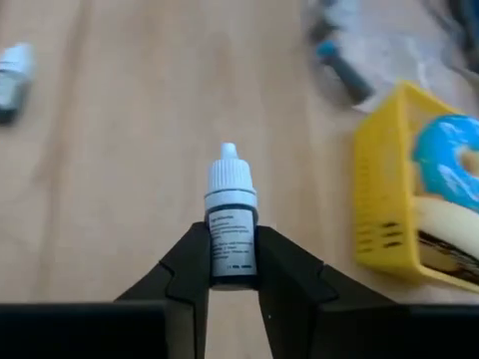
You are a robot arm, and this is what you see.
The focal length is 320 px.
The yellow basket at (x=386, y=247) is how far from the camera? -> The camera is separated from the yellow basket at (x=386, y=247) by 21.7 cm.
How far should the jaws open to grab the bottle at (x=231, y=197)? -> The breadth of the bottle at (x=231, y=197) is about 1.6 cm.
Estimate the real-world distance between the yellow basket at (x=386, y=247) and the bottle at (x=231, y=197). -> Between the yellow basket at (x=386, y=247) and the bottle at (x=231, y=197), the distance is 17.2 cm.
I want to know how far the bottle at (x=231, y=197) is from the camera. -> The bottle at (x=231, y=197) is at a depth of 9.9 cm.
